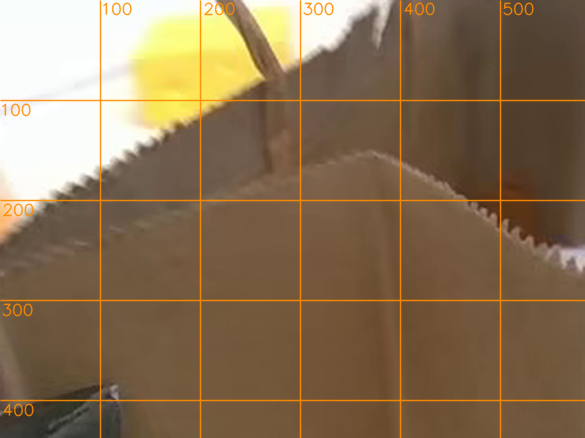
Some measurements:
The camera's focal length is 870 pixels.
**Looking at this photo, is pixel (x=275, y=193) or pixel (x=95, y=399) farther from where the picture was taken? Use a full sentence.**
When pixel (x=275, y=193) and pixel (x=95, y=399) are compared by camera distance, the farther is pixel (x=275, y=193).

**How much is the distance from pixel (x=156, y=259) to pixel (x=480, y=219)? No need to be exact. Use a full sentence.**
In the real scene, pixel (x=156, y=259) and pixel (x=480, y=219) are separated by 4 cm, point to point.

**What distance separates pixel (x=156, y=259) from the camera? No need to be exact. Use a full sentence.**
Pixel (x=156, y=259) lies at roughly 10 cm from the camera.

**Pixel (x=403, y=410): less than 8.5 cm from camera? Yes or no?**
No

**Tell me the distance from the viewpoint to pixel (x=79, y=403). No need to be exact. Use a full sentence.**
Looking through the camera, pixel (x=79, y=403) is about 9 cm away.

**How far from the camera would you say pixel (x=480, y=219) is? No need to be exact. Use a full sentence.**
As far as I can tell, pixel (x=480, y=219) is 10 cm from the camera.

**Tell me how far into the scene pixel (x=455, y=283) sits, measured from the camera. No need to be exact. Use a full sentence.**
From the lens, pixel (x=455, y=283) is about 11 cm away.

